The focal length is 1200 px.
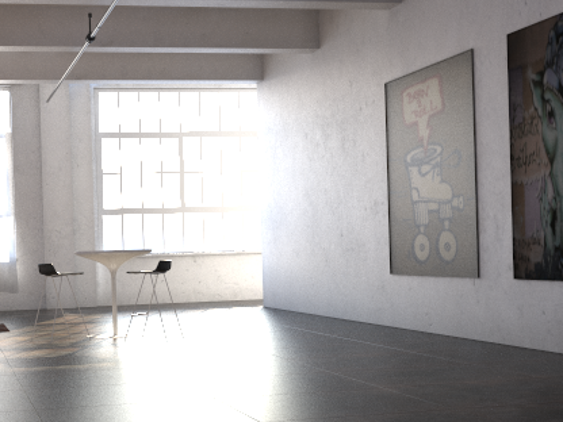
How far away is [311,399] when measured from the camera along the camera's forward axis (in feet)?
23.6

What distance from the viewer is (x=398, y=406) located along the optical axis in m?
6.78

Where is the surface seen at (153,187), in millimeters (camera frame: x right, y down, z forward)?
(-2240, -410, 20923)

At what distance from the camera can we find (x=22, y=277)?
19969 mm

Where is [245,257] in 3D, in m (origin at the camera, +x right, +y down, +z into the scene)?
(-0.64, 0.83, 21.21)

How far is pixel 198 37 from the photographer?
1520 cm

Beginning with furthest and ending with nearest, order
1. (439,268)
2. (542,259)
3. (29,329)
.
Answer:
(29,329) > (439,268) > (542,259)

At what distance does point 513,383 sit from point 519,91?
11.1 ft

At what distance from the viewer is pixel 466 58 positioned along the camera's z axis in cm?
1130

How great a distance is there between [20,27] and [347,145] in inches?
166

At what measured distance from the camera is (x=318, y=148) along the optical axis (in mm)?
15752

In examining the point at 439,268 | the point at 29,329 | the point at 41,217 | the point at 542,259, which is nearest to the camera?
the point at 542,259

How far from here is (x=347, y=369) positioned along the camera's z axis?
884cm

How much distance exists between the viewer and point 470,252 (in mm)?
11278

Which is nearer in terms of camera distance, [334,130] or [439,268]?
[439,268]

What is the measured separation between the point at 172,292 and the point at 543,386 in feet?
45.1

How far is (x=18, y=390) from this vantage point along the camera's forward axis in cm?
813

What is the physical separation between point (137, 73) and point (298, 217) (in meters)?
3.39

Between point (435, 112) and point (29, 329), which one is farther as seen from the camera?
point (29, 329)

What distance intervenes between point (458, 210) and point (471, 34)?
166cm

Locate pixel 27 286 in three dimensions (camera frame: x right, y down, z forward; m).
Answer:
(-4.27, 1.26, 19.99)

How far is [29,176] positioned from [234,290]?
13.4 ft
